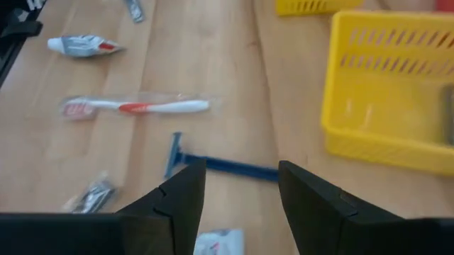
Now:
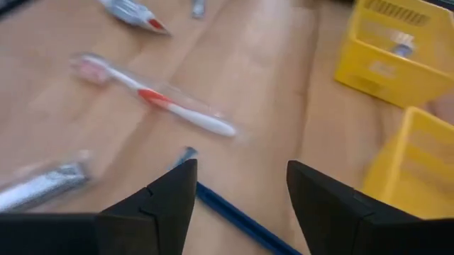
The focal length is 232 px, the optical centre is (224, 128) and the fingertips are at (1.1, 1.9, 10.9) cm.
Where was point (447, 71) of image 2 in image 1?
out of view
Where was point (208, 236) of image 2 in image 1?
[218, 192]
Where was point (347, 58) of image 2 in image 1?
out of view
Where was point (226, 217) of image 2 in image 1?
[227, 170]
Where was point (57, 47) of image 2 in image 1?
[43, 105]
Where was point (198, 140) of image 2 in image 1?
[182, 123]
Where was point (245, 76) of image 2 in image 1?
[200, 52]
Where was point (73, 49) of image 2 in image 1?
[54, 99]
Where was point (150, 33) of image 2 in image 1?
[107, 55]
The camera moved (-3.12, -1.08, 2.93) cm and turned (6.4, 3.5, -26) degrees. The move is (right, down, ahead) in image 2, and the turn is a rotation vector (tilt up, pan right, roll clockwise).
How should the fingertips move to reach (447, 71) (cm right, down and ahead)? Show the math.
Same point in image 1: out of view, so can't triangulate
Estimated depth ≈ 23.1 cm
Right of the camera ≈ 22.5 cm
Down from the camera ≈ -5.8 cm
From the fingertips = (right, down, depth) − fingertips = (22.5, -5.8, 23.1) − (1.1, 1.9, 10.9) = (21.4, -7.7, 12.2) cm
Between the fingers? no
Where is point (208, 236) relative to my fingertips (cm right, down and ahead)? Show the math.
Same point in image 1: (218, 192)
Lens distortion: small
With the camera's turn undone = (218, 192) rotated by (-6.4, -3.5, 26) degrees = (169, 208)
Parallax in x = 169 − 208 = -39 px
Pixels from centre = 169 − 224 = -55 px
Depth = (focal length × move right − pixels from centre × move ahead) ÷ parallax = (232 × (-3.12) − (-55) × 2.93) ÷ (-39) = (-723.84 − (-161.15)) ÷ (-39) = -562.69 ÷ (-39) = 14.4 cm
Right of the camera = (x − centre x) × depth ÷ focal length = (208 − 224) × 14.4 ÷ 232 = -1.0 cm
Down from the camera = (y − centre y) × depth ÷ focal length = (236 − 128) × 14.4 ÷ 232 = 6.7 cm
From the fingertips = (right, down, depth) − fingertips = (-1.0, 6.7, 14.4) − (1.1, 1.9, 10.9) = (-2.1, 4.8, 3.5) cm
Between the fingers? no
